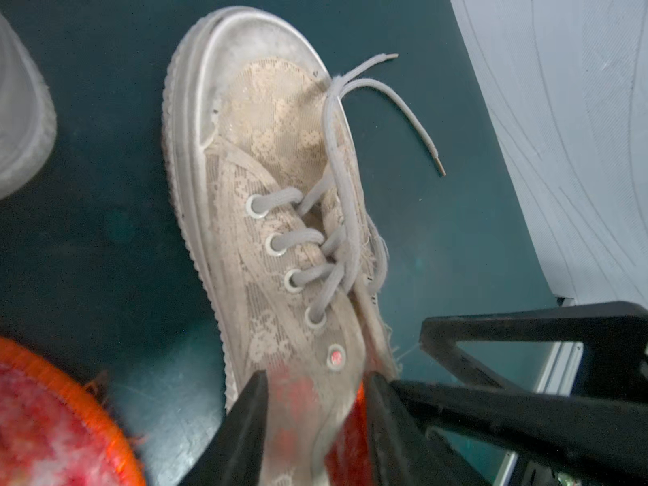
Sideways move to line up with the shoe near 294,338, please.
Left: 0.01 m.

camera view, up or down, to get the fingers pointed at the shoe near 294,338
Up.

